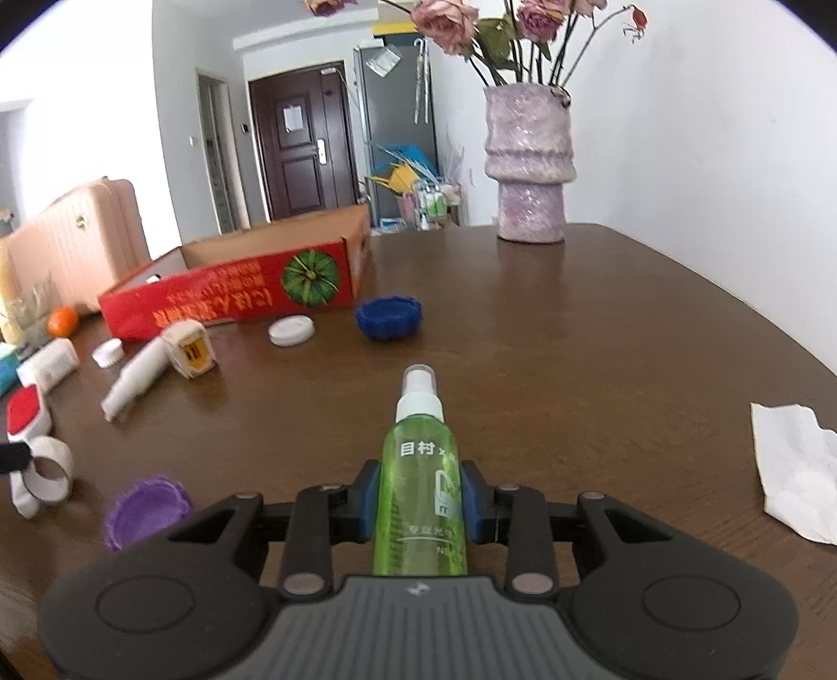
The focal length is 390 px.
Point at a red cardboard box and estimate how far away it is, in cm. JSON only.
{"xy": [297, 265], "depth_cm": 34.6}
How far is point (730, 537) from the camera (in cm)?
13.1
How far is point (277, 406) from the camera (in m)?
0.252
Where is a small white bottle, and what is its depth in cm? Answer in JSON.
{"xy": [149, 364], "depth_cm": 28.7}
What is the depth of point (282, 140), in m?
3.836
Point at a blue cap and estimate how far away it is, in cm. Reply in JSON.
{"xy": [385, 319], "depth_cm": 30.6}
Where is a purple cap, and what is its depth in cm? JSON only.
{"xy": [155, 503], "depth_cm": 16.2}
